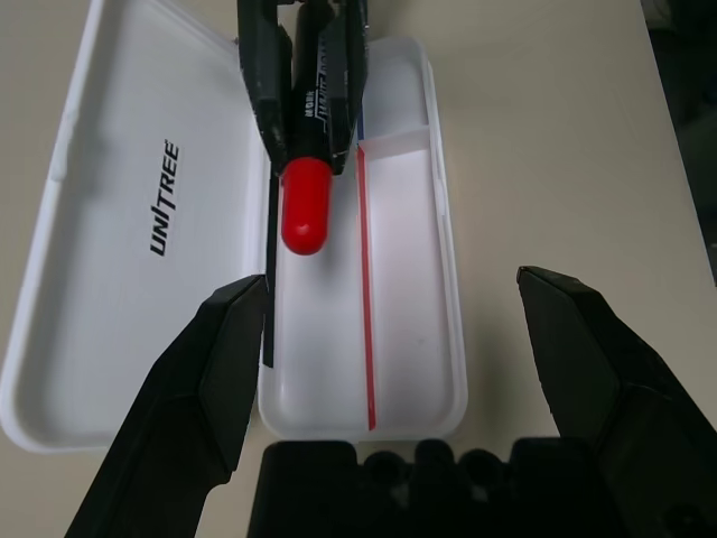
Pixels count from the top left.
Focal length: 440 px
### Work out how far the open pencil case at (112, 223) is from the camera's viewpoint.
About 167 millimeters

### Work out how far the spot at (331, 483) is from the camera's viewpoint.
About 61 millimeters

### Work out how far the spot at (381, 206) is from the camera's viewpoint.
About 212 millimeters

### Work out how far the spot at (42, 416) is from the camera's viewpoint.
About 134 millimeters

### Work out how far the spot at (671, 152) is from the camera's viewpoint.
About 189 millimeters

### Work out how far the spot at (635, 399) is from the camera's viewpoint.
About 74 millimeters

